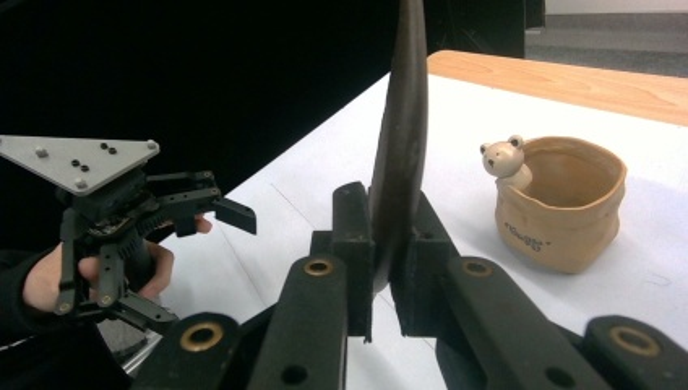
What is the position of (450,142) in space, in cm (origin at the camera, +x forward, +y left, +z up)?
(43.0, -13.2, 6.5)

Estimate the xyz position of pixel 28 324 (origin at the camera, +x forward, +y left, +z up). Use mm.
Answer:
(323, 290, -119)

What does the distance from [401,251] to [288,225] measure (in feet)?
1.22

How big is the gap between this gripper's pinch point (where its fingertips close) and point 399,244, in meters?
0.03

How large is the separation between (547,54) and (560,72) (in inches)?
54.95

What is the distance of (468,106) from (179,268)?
0.44 meters

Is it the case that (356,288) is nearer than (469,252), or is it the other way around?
(356,288)

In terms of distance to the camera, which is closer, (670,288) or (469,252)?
(670,288)

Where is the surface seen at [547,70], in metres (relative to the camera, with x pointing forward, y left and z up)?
(0.484, -0.284, 0.173)

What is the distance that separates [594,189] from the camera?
257 mm

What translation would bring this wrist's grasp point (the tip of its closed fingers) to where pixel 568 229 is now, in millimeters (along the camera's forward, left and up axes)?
(118, -140, -14)

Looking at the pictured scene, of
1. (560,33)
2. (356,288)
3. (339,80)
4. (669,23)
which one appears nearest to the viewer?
(356,288)

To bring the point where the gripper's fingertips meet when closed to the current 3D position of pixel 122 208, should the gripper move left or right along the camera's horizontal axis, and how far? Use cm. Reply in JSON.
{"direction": "left", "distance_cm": 17.4}

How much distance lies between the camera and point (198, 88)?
0.89m

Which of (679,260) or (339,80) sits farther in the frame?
(339,80)

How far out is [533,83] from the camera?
0.48 m

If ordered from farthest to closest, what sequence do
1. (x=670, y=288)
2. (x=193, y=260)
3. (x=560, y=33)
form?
(x=560, y=33), (x=193, y=260), (x=670, y=288)

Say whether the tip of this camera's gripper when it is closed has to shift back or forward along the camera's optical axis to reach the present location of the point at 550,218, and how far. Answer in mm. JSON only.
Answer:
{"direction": "forward", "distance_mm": 119}

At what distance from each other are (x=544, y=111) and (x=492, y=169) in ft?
0.70

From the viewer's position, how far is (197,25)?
0.84m

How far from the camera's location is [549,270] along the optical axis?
0.28 metres

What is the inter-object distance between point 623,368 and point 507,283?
21mm

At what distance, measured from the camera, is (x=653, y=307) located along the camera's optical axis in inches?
9.10

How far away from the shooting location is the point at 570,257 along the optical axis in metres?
0.25

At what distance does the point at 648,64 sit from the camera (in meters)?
1.31

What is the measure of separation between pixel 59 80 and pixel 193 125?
0.28m

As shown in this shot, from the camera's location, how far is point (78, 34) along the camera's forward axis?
713 millimetres
